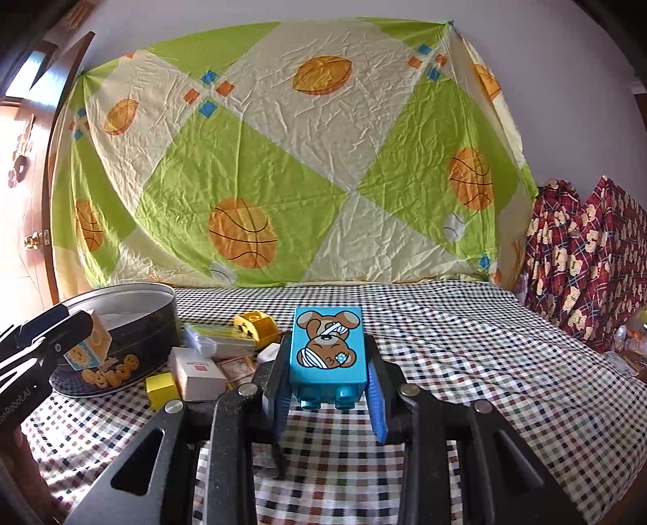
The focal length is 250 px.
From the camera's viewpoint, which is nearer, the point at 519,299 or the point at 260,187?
the point at 260,187

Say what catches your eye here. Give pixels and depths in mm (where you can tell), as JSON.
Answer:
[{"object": "tin", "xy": [133, 319]}, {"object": "small yellow cube", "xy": [161, 390], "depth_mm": 170}, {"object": "white box", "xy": [197, 372], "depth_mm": 193}]

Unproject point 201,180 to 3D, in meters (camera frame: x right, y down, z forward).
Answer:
(-0.278, -0.218, 0.474)

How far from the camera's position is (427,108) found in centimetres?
45.9

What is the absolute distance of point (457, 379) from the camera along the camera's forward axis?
223 mm

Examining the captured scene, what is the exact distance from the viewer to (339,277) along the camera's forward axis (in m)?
0.563

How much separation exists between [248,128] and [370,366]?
21.48 inches

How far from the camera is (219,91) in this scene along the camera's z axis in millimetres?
421

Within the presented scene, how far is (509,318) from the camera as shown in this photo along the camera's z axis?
35.1 centimetres

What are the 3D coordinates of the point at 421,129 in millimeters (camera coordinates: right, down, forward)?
(222, -348, 473)

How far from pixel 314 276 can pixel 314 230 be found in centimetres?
10.5

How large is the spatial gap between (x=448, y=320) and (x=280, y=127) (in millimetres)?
506

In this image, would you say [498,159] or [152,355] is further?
[498,159]

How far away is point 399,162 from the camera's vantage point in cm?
49.3

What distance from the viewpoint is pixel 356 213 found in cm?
51.8

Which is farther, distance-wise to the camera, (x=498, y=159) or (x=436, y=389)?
(x=498, y=159)

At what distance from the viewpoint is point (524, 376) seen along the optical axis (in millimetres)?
200

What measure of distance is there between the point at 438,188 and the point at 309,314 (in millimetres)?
528
